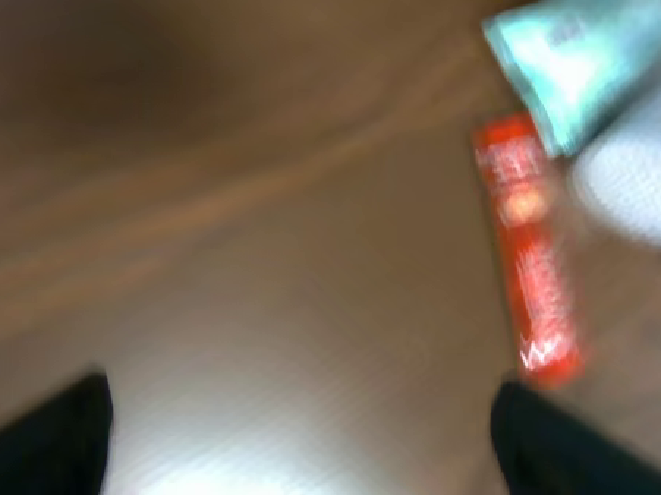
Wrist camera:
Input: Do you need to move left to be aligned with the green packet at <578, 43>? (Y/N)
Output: N.
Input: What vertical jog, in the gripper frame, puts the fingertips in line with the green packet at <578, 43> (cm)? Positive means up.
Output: 5.0
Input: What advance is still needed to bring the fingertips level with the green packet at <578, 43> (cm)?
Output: 22.3
